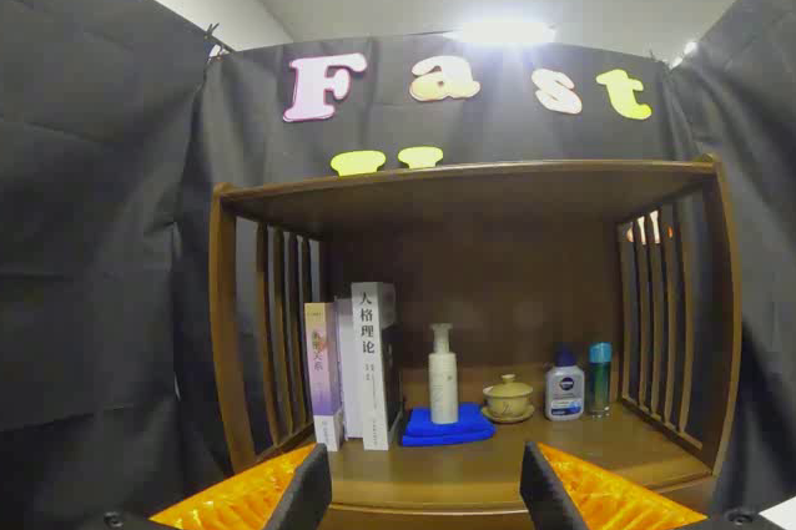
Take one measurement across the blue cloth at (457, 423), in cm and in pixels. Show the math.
Real span ≈ 11.9 cm
Edges: (405, 428), (488, 421)
Span in the image = sqrt((488 - 405)^2 + (428 - 421)^2) = 83 px
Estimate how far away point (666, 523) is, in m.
0.08
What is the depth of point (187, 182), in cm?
90.7
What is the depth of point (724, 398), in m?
0.34
